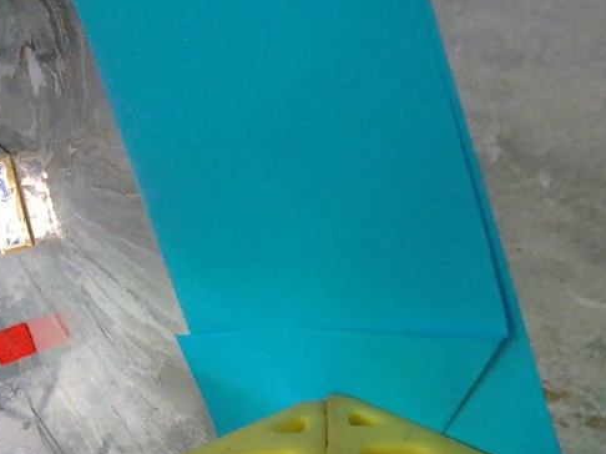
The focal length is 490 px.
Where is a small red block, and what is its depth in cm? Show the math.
Position in the image: (11, 343)
Edge pixels: (6, 328), (18, 359)
Size in pixels = sqrt((18 - 6)^2 + (359 - 328)^2) = 33 px
Actual size ≈ 3.0 cm
Depth = focal length * actual size / size in pixels = 490 * 3.0 / 33 = 44.5 cm
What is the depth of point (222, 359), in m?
0.129
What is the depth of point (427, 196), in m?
0.064
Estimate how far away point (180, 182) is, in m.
0.118
